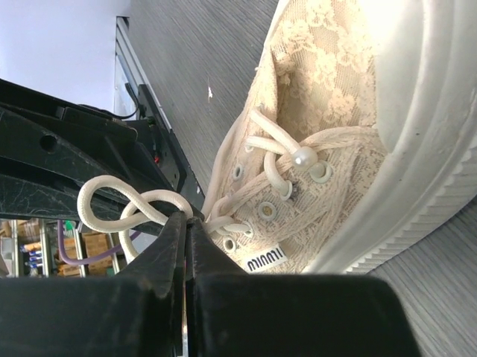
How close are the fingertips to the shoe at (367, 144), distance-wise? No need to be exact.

About 8 cm.

